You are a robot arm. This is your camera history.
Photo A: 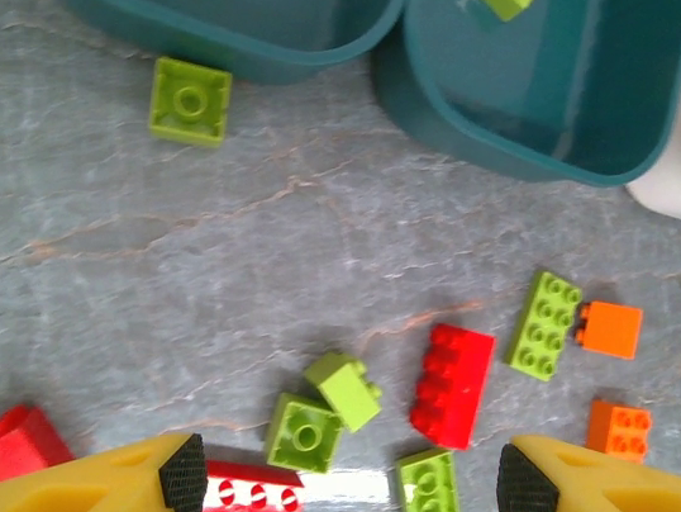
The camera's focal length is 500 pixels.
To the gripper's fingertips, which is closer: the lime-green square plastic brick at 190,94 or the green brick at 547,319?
the lime-green square plastic brick

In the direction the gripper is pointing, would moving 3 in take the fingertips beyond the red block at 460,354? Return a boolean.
false

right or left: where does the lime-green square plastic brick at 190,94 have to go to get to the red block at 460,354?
right

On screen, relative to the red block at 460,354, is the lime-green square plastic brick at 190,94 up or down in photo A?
up

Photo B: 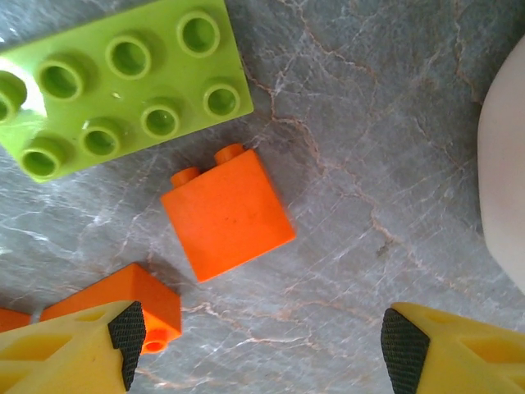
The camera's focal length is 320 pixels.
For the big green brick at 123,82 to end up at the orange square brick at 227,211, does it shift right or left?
right

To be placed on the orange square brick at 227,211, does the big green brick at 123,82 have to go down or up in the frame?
down

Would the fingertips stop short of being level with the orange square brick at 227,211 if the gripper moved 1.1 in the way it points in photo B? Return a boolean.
false

